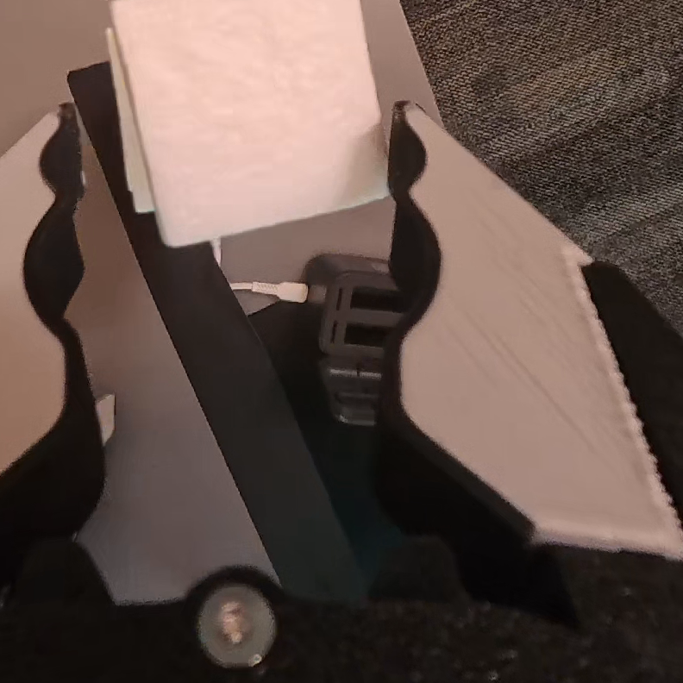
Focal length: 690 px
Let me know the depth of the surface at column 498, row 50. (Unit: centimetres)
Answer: 118.4 centimetres
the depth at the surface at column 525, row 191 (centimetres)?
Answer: 128.8 centimetres
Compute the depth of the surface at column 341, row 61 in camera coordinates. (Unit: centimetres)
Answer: 12.8 centimetres
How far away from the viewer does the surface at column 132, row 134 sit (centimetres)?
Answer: 12.9 centimetres
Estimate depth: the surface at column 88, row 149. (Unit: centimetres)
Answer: 35.2 centimetres
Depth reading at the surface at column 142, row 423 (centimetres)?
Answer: 41.5 centimetres
